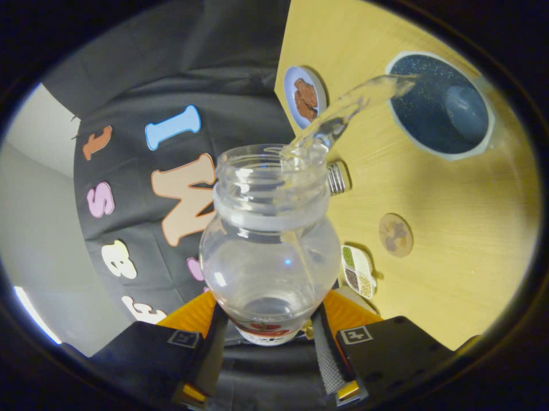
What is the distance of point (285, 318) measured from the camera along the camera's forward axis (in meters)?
0.079

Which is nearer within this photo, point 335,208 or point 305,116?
point 305,116

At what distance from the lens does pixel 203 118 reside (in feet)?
2.322

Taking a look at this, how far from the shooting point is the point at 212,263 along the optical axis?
0.255ft

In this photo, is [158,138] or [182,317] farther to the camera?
[158,138]

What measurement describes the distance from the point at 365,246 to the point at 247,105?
75.4 centimetres

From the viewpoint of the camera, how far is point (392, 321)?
0.062 m

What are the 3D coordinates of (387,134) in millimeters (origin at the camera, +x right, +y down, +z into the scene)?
(162, -119, 216)

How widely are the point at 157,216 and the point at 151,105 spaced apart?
680mm

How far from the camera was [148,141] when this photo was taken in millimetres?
709

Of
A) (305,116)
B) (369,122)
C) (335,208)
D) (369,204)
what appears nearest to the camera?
(369,122)

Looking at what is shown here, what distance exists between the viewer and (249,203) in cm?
6.5

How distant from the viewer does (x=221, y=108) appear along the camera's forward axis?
701mm

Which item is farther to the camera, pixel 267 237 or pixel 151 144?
pixel 151 144

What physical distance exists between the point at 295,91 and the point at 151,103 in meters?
0.812

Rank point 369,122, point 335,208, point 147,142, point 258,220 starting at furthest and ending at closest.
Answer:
point 147,142 > point 335,208 > point 369,122 > point 258,220

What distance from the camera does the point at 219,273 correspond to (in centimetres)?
7.6

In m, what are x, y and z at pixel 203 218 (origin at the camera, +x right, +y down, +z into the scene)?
(-0.287, 0.058, 0.719)

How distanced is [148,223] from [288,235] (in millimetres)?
854

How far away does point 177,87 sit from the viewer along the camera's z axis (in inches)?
26.98

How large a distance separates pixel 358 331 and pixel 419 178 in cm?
22.2

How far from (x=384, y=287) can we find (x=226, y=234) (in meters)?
0.413

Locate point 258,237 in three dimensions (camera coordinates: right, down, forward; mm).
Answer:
(-6, 14, 71)
